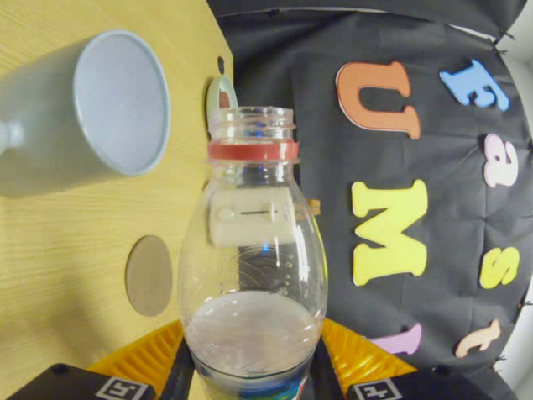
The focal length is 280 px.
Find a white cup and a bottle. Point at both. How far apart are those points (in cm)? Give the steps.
White cup: pixel (65, 128), depth ≈ 9.1 cm
Bottle: pixel (253, 254), depth ≈ 9.2 cm
Difference across the image ≈ 9.6 cm
Depth difference = 9.2 - 9.1 = 0.1 cm
Distance = sqrt(difference across the image^2 + depth difference^2) = sqrt(9.6^2 + 0.1^2) = 9.6 cm
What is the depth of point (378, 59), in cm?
81.0
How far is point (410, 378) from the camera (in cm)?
6.6
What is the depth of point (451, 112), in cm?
81.1
